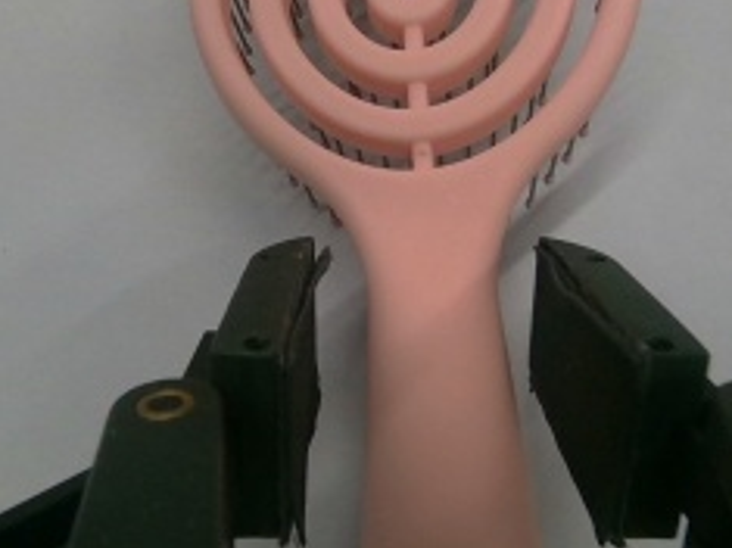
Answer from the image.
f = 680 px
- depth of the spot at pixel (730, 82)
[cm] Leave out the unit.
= 14.0
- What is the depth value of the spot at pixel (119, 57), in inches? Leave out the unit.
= 5.6
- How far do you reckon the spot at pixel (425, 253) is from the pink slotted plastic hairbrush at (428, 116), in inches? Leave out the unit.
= 1.0
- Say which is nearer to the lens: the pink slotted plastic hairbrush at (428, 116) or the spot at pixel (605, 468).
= spot at pixel (605, 468)
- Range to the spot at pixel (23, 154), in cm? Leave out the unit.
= 13.7
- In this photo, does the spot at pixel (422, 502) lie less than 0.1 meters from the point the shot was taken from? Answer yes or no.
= yes
